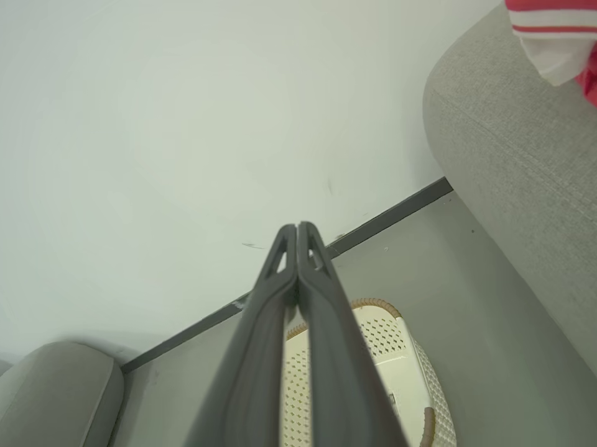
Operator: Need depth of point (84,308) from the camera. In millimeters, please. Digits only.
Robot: 930
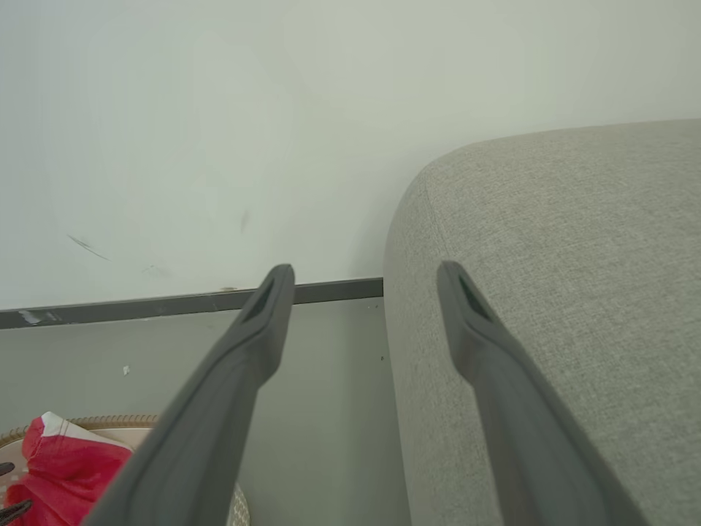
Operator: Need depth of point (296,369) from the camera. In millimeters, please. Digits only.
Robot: 552
